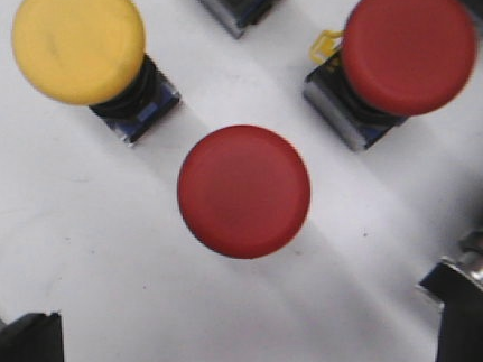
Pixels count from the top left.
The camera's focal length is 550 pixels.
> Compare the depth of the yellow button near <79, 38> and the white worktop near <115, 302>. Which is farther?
The white worktop
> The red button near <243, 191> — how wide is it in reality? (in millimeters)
38 millimeters
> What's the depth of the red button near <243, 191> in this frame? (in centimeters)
15.7 centimeters
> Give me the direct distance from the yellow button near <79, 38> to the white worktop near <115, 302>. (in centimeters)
11.2 centimeters
